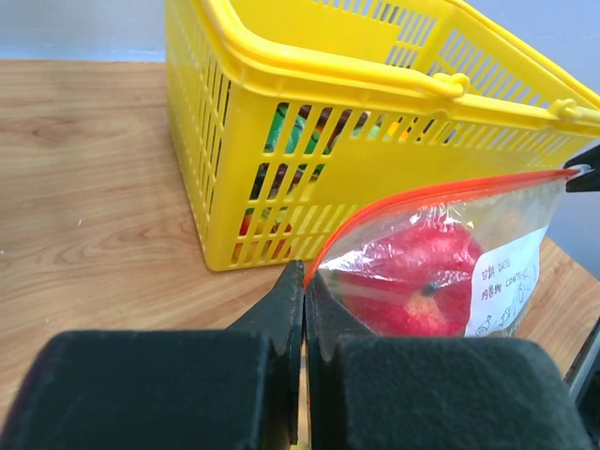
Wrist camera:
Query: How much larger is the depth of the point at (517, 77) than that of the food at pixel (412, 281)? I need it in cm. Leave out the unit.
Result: 29.6
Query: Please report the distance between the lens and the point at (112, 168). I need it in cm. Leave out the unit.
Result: 40.9
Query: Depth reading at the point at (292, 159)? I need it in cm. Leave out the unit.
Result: 25.4
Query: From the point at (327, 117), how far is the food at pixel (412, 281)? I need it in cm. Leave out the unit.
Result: 12.2
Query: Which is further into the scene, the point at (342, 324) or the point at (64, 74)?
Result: point at (64, 74)
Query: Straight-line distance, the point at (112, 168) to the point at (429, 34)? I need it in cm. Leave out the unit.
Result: 49.7
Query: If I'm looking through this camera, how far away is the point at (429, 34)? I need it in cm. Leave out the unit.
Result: 56.3
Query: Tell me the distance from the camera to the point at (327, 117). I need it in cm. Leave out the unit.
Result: 24.0
